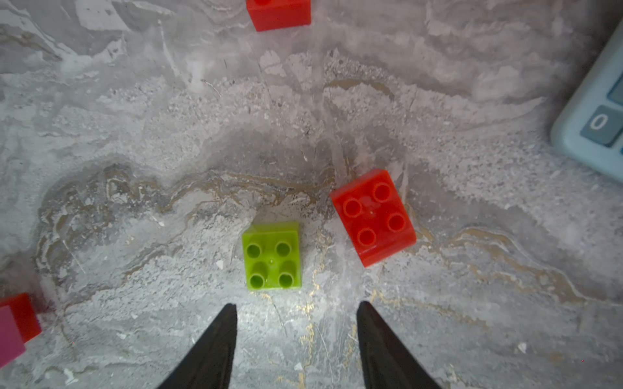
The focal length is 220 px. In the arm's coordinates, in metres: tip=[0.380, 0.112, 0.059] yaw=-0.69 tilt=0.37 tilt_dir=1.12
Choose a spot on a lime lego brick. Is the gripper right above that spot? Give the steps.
Lime lego brick: pixel (269, 241)
Where the gripper would land: (307, 266)
Offset right in the picture: about -0.020 m
Offset up in the picture: about 0.021 m
Picture right, in the arm's axes = (cos(yaw), sin(yaw)) = (cos(-0.69), sin(-0.69)) = (0.771, -0.637)
Picture up, in the arm's axes = (-sin(yaw), cos(yaw)) = (0.637, 0.771)
Move = offset right * picture right + offset up * picture up = -0.020 * (0.771, -0.637) + 0.021 * (0.637, 0.771) = (-0.002, 0.029) m
Target = tip + move = (0.380, 0.112) + (-0.002, 0.029) = (0.378, 0.141) m
Distance to move = sqrt((-0.002)^2 + 0.029^2) = 0.029 m
Lined up (within 0.02 m)? 0.029 >= 0.02, so no
